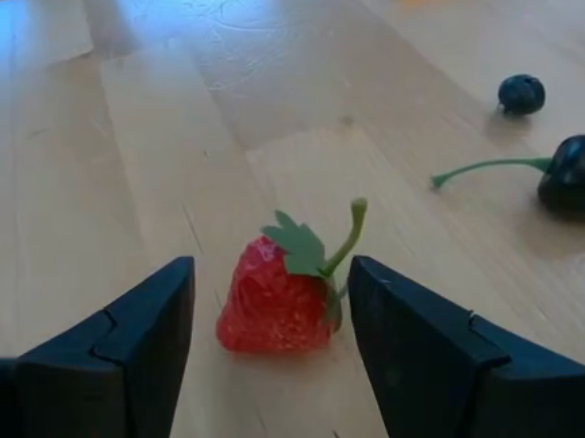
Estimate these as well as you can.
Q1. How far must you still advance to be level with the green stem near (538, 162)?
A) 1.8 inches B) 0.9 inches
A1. A

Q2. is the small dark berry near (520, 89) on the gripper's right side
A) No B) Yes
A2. B

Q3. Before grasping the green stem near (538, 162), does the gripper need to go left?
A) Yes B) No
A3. B

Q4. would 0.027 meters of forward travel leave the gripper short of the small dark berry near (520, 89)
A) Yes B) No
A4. A

